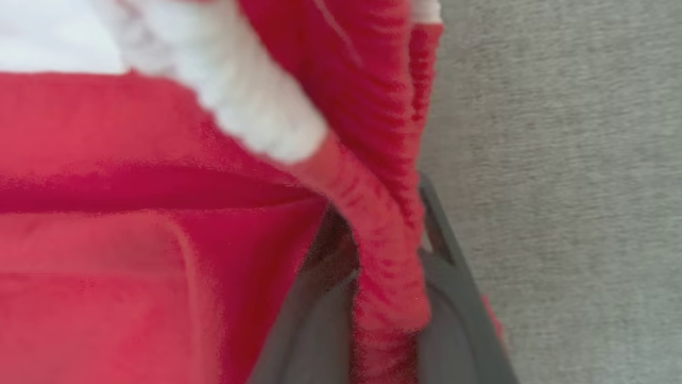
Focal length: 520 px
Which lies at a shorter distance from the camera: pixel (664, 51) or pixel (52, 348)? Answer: pixel (664, 51)
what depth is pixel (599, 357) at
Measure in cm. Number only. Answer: 12.7
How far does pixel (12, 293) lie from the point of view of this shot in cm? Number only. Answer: 13.7
